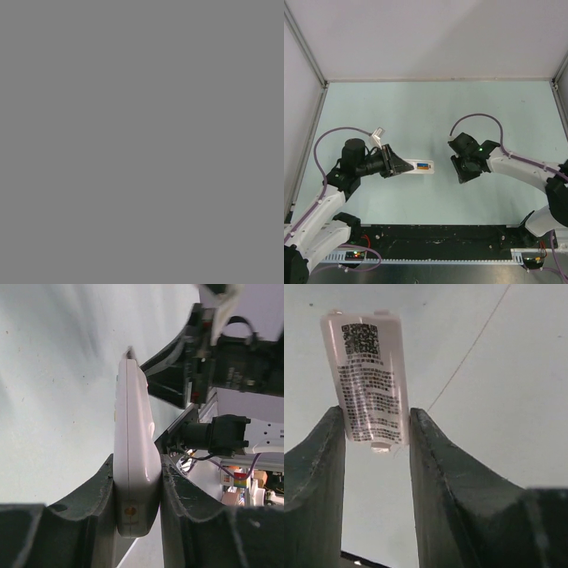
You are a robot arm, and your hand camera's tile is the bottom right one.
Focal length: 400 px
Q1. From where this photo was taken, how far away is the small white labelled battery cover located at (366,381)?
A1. 0.13 m

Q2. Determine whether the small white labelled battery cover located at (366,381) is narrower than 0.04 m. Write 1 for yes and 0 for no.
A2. 1

